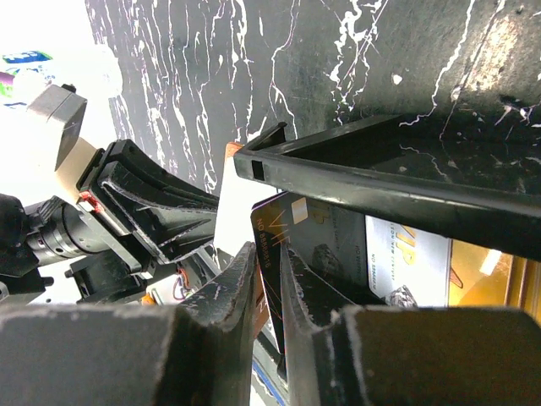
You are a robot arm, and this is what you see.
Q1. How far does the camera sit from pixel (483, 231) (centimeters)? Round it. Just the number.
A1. 7

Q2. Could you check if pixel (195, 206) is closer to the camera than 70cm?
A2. yes

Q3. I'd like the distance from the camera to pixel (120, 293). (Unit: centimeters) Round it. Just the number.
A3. 46

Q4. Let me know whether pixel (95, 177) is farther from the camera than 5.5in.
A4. yes

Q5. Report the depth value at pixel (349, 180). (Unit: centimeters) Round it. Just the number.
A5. 9

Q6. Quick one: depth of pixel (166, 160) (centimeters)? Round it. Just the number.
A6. 45

